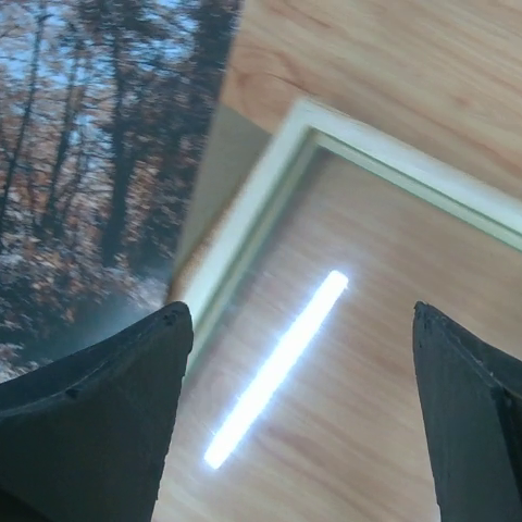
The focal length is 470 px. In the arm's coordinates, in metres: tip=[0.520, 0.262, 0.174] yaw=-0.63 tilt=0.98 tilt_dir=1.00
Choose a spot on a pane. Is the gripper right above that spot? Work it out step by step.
Pane: pixel (327, 461)
Spot straight below the gripper: (329, 309)
Gap right in the image: about -0.002 m
Gap up in the image: about -0.094 m
Image right, in the arm's axes = (cos(yaw), sin(yaw)) = (cos(-0.63), sin(-0.63)) = (0.808, -0.589)
Image up, in the arm's axes = (-sin(yaw), cos(yaw)) = (0.589, 0.808)
Move = gap right * image right + gap up * image up = -0.002 * (0.808, -0.589) + (-0.094) * (0.589, 0.808) = (-0.057, -0.075) m
Goal = tip + move = (0.520, 0.262) + (-0.057, -0.075) = (0.463, 0.187) m
Distance to move = sqrt((-0.057)^2 + (-0.075)^2) = 0.094 m
Lined up (within 0.02 m)? 0.094 >= 0.02, so no
